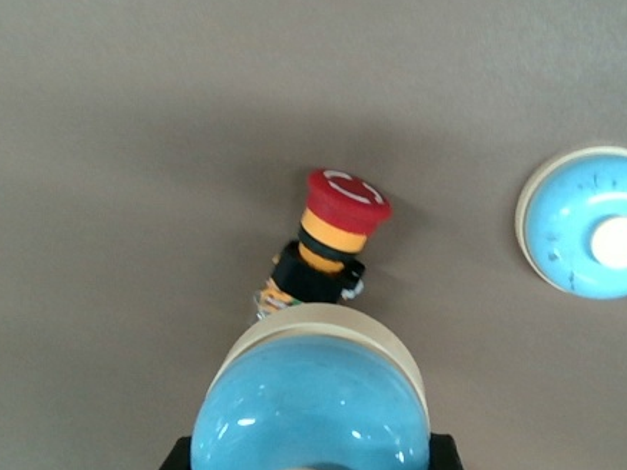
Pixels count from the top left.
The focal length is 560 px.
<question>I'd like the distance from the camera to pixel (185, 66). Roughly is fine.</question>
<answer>0.26 meters</answer>
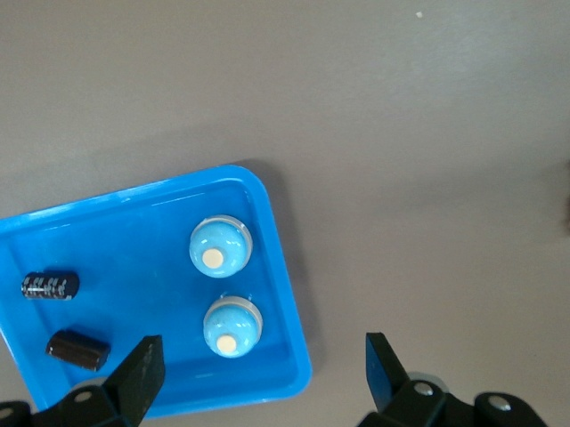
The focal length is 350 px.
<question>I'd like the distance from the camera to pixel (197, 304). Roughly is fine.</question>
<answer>0.39 meters</answer>
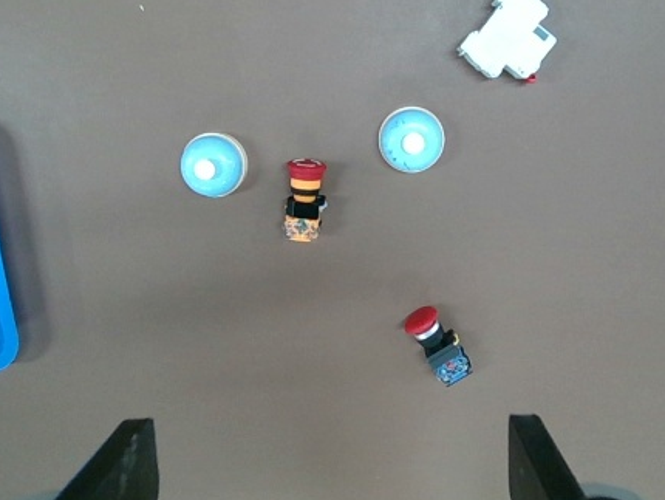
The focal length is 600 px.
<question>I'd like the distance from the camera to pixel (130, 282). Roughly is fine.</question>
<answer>0.65 meters</answer>
